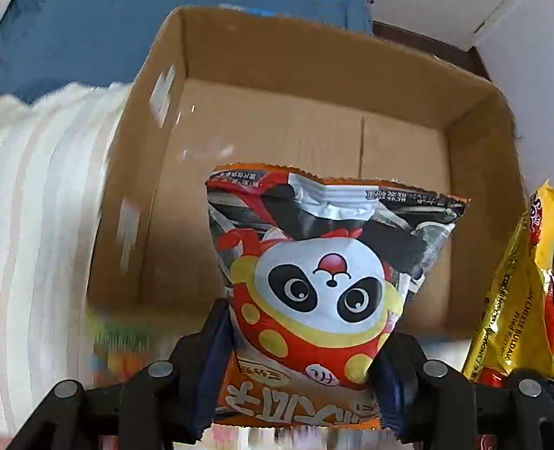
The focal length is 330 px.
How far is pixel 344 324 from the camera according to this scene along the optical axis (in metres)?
0.08

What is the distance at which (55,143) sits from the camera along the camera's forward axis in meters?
0.25

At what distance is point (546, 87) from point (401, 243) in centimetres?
195.6

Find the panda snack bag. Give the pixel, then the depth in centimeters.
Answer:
[320, 284], 8.2 centimeters

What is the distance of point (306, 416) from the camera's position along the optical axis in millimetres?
95

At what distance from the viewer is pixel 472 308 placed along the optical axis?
249 millimetres

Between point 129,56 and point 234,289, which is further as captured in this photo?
point 129,56

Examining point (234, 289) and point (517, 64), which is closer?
point (234, 289)

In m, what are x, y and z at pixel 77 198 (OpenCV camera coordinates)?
(-0.176, -0.023, 0.253)

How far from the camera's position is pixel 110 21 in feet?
2.22

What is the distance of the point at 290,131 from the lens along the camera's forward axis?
12.29 inches

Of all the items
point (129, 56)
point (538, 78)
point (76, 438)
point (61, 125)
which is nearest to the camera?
point (76, 438)

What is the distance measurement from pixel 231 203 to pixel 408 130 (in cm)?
30.7

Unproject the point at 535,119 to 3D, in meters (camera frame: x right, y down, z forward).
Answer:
(1.420, -0.578, 1.345)

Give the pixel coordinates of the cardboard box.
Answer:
[314, 133]

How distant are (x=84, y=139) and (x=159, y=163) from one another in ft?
0.26

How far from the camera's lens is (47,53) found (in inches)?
24.44

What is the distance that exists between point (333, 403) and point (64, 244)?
0.26 metres

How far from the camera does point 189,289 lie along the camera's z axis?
0.26m
